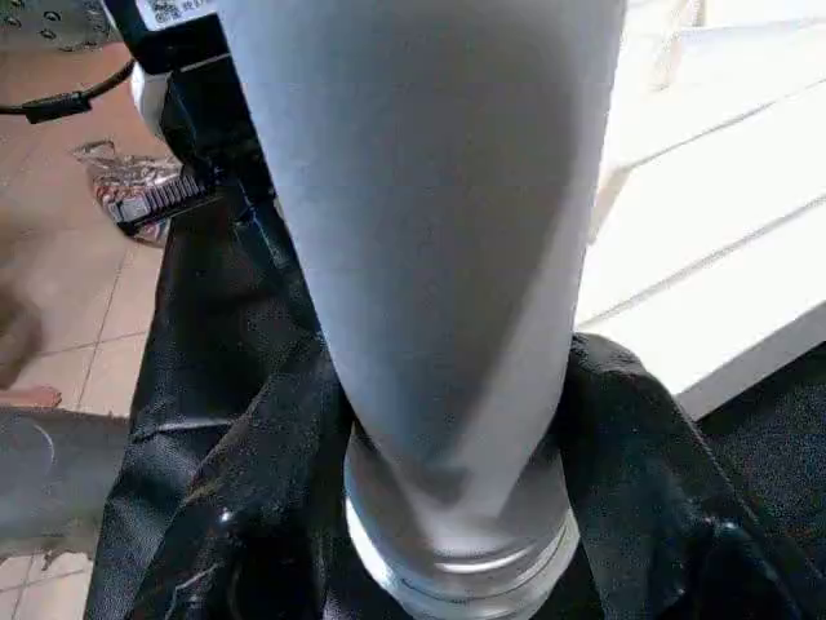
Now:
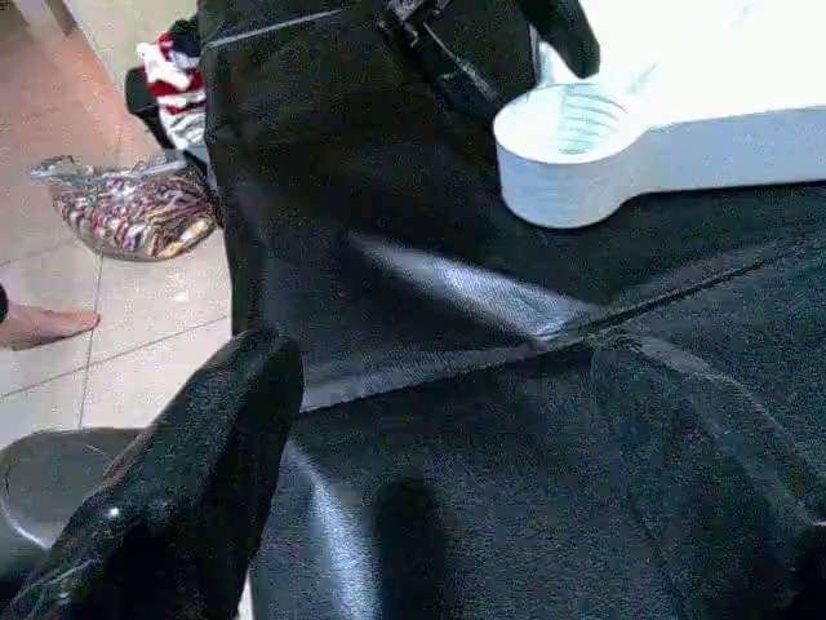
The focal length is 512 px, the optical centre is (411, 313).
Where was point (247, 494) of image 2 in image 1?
on the gripper
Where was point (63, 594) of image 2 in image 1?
on the gripper
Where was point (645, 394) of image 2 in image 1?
on the gripper
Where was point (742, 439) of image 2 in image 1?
on the gripper
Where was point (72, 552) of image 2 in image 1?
on the gripper
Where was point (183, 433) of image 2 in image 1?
on the gripper
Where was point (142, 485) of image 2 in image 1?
on the gripper
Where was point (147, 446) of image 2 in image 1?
on the gripper
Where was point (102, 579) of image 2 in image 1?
on the gripper
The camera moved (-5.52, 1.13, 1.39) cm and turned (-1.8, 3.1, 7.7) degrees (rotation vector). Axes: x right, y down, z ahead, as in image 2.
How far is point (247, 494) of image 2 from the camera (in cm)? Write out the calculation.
In image 1: it moves with the camera, so can't triangulate
Depth ≈ 7.6 cm
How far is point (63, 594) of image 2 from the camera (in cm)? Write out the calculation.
In image 1: it moves with the camera, so can't triangulate
Depth ≈ 4.8 cm
